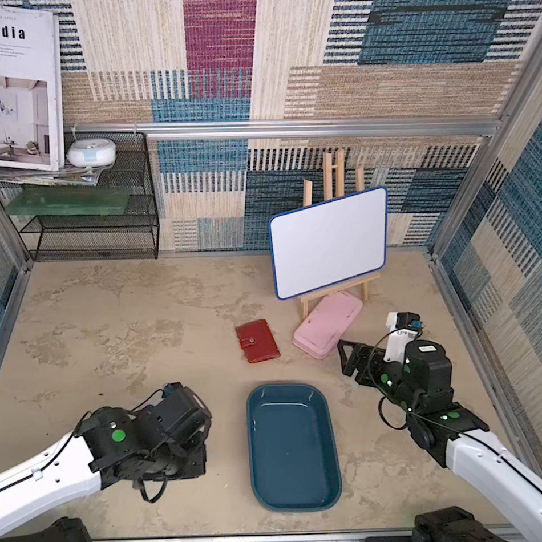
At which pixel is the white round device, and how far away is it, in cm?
(82, 153), 87.5 cm
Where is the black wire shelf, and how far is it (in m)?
(132, 235), 1.216 m
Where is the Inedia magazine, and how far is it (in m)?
(13, 116), 0.810 m
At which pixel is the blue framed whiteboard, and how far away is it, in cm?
(338, 242), 95.4 cm
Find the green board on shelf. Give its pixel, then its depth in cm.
(28, 200), 101.8 cm
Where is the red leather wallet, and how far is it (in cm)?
(259, 343), 103.1 cm
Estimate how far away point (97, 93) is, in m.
0.904
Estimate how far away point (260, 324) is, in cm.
107.3
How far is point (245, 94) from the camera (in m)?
0.919
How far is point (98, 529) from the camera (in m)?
0.798
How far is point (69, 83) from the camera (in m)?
0.886
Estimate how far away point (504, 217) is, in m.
0.983
